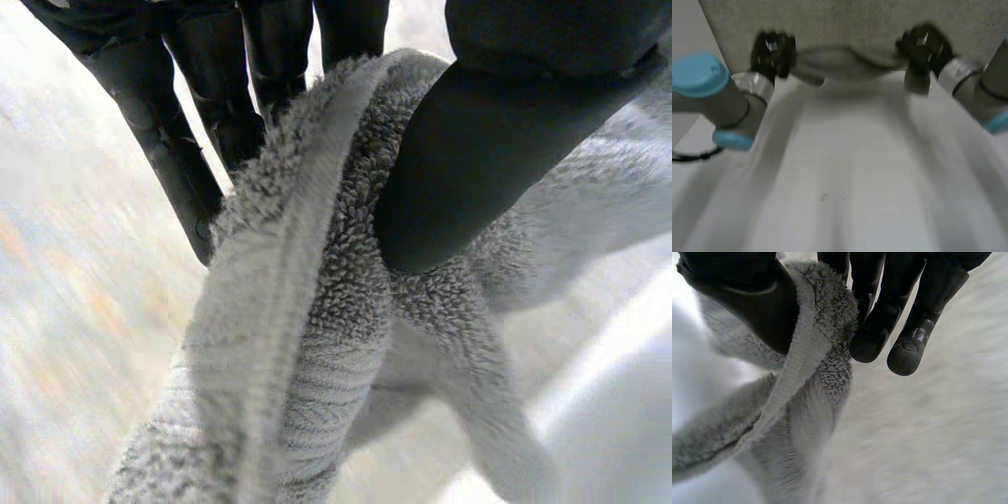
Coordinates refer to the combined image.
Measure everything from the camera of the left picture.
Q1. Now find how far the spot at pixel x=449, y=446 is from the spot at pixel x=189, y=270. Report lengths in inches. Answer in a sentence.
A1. The spot at pixel x=189, y=270 and the spot at pixel x=449, y=446 sit about 15.9 in from each other.

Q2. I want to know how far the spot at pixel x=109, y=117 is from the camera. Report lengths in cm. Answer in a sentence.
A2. The spot at pixel x=109, y=117 sits 55.7 cm from the camera.

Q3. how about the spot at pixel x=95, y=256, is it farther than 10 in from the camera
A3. Yes

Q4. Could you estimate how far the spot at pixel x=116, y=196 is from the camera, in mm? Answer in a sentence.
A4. The estimated depth of the spot at pixel x=116, y=196 from the camera is 532 mm.

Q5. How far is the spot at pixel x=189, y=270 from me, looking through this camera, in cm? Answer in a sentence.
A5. The spot at pixel x=189, y=270 appears at a camera distance of 52.5 cm.

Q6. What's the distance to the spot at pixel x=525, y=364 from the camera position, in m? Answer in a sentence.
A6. The spot at pixel x=525, y=364 lies at roughly 0.571 m from the camera.

